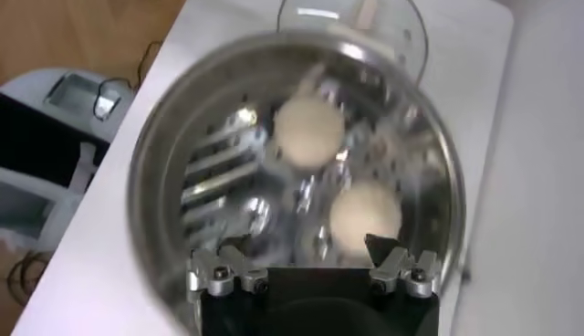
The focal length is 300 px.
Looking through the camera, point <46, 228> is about 35 in away.
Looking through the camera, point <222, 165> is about 13 in away.
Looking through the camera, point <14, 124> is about 29 in away.
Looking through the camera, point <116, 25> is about 48 in away.
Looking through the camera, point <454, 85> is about 22 in away.
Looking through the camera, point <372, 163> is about 14 in away.
